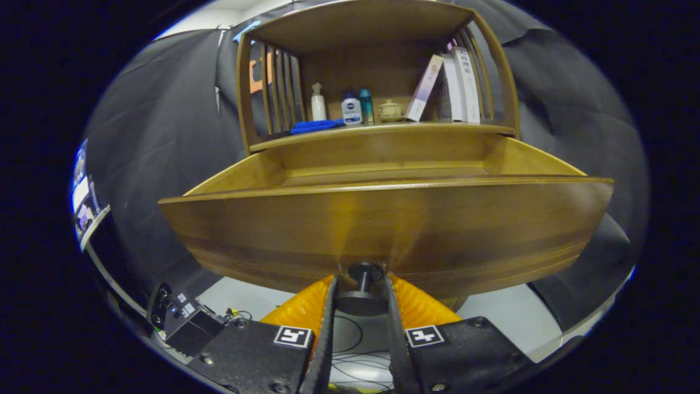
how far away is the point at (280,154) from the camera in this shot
Approx. 44.9 cm
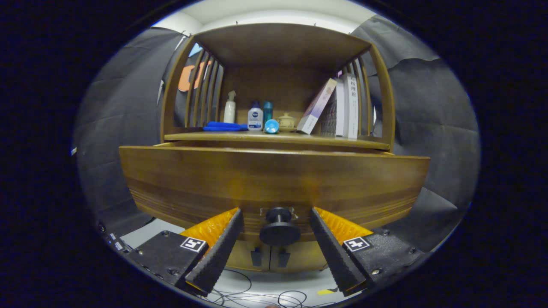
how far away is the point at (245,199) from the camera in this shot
Approx. 13.6 cm
